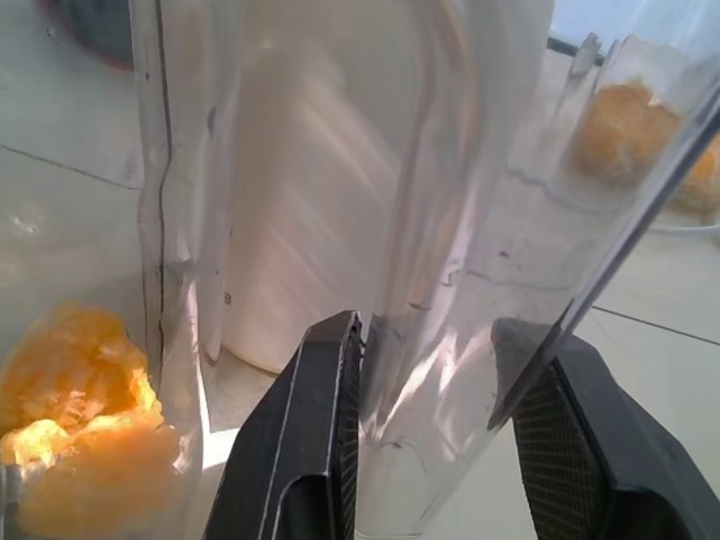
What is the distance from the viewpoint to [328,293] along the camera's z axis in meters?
0.118

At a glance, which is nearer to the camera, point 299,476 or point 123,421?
point 299,476

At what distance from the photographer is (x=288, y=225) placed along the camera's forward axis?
0.109 meters

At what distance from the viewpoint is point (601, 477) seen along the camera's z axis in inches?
2.41

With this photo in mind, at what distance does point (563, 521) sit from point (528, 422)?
0.046ft

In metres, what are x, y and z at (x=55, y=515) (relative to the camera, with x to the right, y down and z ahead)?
(-0.064, 0.051, 0.104)

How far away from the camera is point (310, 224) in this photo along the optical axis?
0.107 metres

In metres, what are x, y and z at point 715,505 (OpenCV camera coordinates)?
(0.040, 0.026, 0.059)

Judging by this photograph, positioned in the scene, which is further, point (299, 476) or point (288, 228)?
point (288, 228)

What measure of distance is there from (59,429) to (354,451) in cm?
7.7

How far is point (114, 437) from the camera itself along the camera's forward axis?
114 millimetres

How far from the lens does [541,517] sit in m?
0.076

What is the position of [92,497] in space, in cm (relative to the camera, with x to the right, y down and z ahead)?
(-5.7, 4.9, 10.7)

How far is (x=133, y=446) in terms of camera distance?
0.115 meters

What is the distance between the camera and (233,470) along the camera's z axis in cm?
6.0

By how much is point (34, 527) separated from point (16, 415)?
2.6 centimetres

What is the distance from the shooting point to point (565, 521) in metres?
0.069

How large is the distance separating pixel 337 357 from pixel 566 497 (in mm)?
35

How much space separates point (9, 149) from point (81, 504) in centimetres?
19.0
